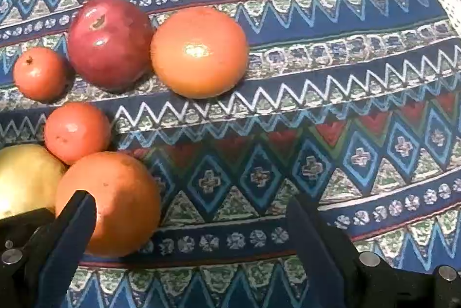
### Does hugging the left side of the frame give less or more clearance from the yellow-green fruit at (19, 179) than hugging the right side?
less

### Picture this frame reflected across its vertical center line. On which side of the big round orange at (201, 47), left or right, does the dark red apple at (108, 42) land?
right

### If the camera pans steadily, which direction, left or right, makes the dark red apple at (108, 42) drop out of view soonest?
right

### If the camera pans right, does the large orange at (124, 190) leave the frame earlier or later than whatever is at the centre right now?
earlier

### If the large orange at (124, 190) slid steadily rightward across the picture while the big round orange at (201, 47) stayed put, would their side-to-side gap shrink at first?
yes

